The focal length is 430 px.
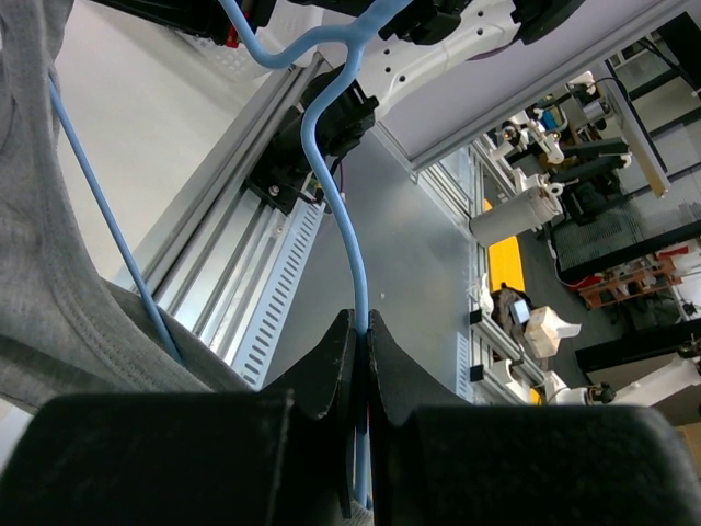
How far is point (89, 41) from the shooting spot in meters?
0.43

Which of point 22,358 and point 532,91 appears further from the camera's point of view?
point 532,91

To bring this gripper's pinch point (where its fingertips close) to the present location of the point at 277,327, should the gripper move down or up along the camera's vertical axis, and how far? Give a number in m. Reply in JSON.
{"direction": "down", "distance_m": 0.051}

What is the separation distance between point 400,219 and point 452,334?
9.05 inches

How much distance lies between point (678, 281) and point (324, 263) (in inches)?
226.78

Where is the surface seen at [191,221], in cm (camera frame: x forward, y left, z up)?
(43.9, 17.0, 4.3)

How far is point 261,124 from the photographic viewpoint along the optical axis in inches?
23.05

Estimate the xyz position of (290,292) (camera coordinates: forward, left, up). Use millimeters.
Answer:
(507, 77, -33)

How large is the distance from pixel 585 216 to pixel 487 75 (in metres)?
5.05

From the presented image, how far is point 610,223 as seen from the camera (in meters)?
5.12

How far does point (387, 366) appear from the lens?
92 millimetres

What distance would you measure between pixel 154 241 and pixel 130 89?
0.17 meters

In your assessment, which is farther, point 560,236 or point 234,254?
point 560,236

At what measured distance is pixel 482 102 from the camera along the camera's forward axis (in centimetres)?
82.5

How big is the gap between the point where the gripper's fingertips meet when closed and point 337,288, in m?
0.43

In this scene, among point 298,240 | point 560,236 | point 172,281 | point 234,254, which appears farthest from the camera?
point 560,236

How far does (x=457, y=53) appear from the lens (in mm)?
488

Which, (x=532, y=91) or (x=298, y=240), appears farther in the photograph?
(x=532, y=91)

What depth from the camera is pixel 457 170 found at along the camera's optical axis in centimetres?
113.6

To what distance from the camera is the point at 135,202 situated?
0.40m

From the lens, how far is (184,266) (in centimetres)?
41.3

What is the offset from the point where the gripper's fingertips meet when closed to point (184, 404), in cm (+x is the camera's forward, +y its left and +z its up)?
(-11.3, 1.5, 0.7)

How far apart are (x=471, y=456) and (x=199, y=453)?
0.02 meters

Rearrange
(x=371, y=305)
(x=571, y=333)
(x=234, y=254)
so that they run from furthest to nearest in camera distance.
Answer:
(x=571, y=333) → (x=371, y=305) → (x=234, y=254)

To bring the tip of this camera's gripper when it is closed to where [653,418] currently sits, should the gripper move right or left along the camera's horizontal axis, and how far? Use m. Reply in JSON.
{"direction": "right", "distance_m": 0.023}

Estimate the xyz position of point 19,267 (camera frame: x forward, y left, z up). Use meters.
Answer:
(0.210, 0.167, -0.002)

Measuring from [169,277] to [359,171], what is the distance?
427 mm
